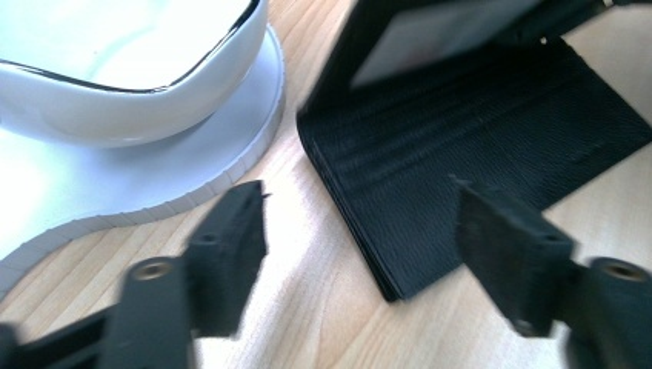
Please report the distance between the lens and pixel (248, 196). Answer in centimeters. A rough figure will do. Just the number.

9

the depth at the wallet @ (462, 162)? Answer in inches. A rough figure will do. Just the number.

7

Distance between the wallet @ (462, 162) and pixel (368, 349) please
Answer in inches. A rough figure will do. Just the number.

4

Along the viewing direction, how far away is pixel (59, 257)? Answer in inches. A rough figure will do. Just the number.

6

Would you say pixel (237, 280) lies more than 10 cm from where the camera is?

no

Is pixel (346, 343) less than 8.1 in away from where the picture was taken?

yes

